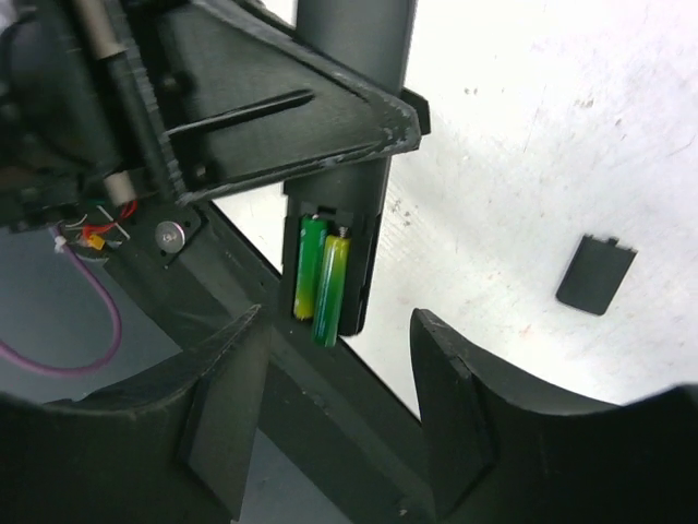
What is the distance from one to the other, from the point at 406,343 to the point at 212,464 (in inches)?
12.03

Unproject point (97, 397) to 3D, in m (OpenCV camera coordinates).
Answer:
(-0.040, 0.022, 0.069)

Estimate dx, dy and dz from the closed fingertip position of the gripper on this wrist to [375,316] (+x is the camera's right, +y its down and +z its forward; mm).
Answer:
(28, 30, 229)

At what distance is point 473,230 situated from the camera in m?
0.340

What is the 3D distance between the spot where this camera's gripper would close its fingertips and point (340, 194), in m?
0.042

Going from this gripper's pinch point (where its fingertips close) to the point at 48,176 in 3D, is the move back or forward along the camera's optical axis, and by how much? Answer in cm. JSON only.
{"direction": "forward", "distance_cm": 2.9}

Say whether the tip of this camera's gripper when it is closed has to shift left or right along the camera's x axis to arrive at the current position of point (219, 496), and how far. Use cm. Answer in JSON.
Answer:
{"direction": "left", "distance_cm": 2.4}

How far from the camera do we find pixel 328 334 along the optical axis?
6.77 inches

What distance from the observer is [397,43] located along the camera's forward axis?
131mm

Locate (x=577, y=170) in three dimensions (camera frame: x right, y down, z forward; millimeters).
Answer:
(169, -66, 312)

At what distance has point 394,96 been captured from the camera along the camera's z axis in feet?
0.435

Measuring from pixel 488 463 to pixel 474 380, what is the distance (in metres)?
0.017

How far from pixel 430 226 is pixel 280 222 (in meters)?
0.128

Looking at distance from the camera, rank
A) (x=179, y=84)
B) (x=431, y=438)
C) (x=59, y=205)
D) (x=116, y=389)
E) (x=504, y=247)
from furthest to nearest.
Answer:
(x=504, y=247)
(x=59, y=205)
(x=179, y=84)
(x=431, y=438)
(x=116, y=389)

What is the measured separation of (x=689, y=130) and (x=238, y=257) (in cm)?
35.9

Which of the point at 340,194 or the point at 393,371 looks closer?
the point at 340,194

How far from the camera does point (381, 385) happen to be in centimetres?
39.5

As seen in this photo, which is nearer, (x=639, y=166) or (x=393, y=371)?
(x=639, y=166)

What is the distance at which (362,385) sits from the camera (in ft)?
1.307

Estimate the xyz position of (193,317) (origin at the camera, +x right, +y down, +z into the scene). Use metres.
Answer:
(-0.149, 0.055, 0.417)

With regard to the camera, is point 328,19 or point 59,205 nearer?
point 328,19

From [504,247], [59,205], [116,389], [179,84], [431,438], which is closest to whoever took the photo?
[116,389]

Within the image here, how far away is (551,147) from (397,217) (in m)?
0.124

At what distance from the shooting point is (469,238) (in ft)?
1.123

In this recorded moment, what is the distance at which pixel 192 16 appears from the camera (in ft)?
0.440

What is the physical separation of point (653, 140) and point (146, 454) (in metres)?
0.357

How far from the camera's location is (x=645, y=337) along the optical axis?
1.090ft
